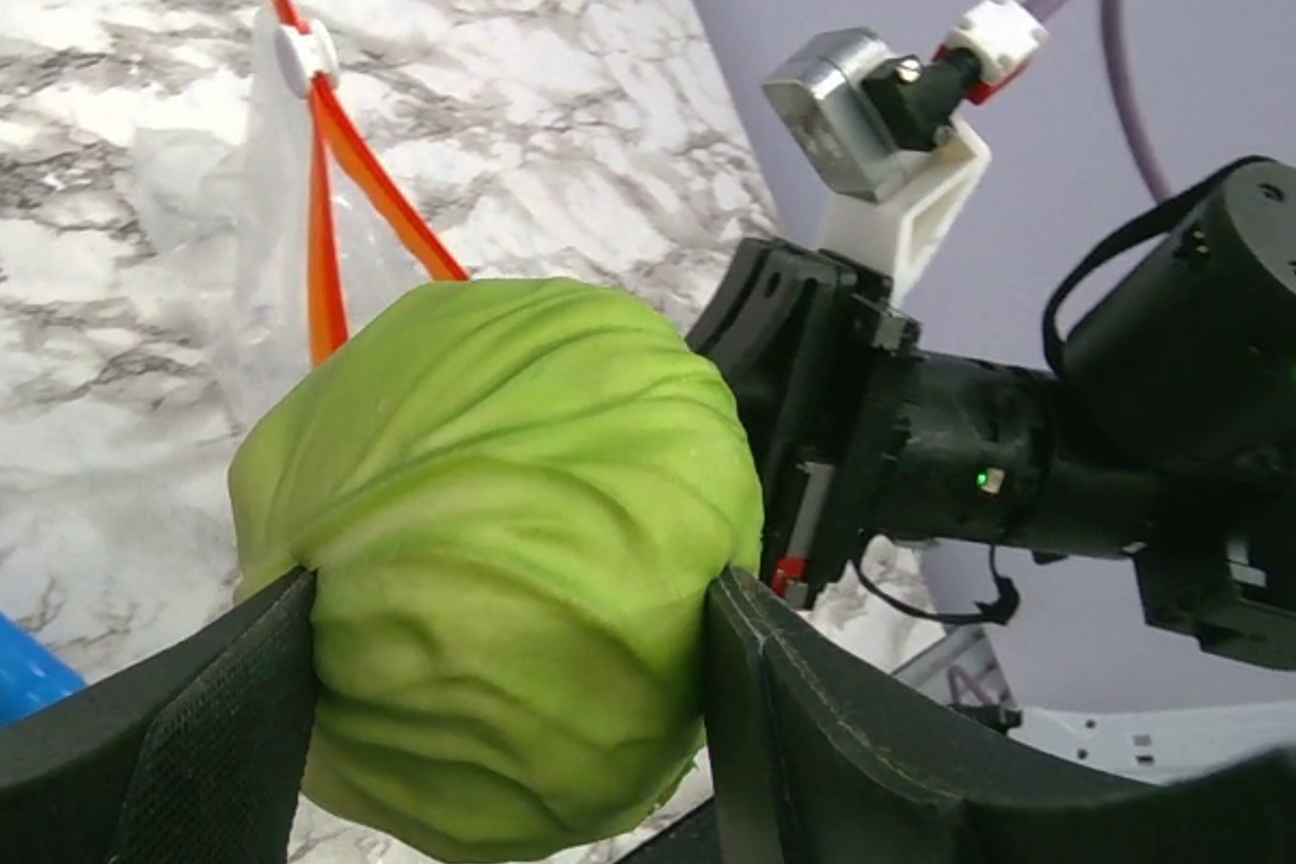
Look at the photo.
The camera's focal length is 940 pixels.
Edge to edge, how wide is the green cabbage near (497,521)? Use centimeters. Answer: 7.9 cm
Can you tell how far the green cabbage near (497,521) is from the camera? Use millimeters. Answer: 125 mm
